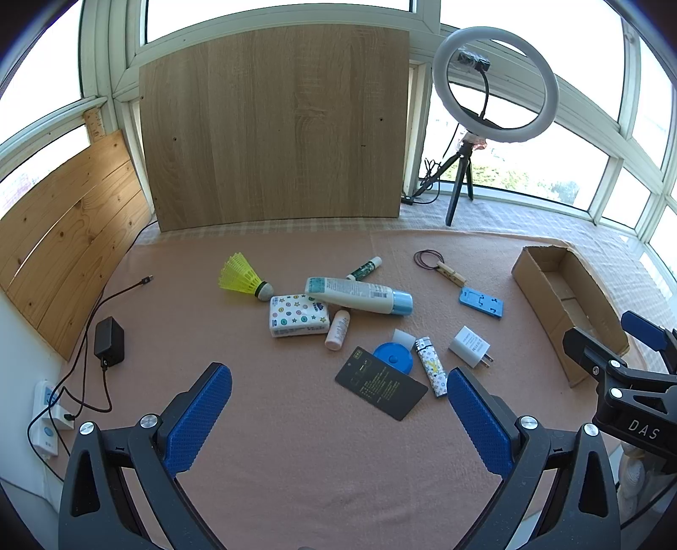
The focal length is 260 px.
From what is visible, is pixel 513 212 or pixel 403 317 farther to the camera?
pixel 513 212

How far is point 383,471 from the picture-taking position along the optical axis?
0.217 meters

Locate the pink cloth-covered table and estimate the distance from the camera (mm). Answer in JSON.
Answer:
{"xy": [296, 444], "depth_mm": 237}

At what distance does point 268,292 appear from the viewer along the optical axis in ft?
1.173

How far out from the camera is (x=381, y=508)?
7.40 inches

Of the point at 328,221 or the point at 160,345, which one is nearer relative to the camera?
the point at 160,345

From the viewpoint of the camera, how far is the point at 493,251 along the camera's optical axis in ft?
1.532

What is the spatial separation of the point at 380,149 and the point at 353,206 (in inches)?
5.15

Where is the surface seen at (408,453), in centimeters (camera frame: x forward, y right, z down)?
(23.0, 7.3, 17.6)

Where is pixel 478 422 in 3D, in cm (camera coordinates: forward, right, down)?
(7.4, 4.9, 4.8)

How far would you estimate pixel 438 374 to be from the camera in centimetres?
28.4

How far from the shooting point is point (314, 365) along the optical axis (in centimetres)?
30.4

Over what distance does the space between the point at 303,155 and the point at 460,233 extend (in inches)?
14.05

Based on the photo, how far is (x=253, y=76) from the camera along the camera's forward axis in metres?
0.338

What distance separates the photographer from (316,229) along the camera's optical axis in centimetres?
49.5

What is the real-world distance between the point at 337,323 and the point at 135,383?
302 millimetres

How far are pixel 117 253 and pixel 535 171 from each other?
1.183 m
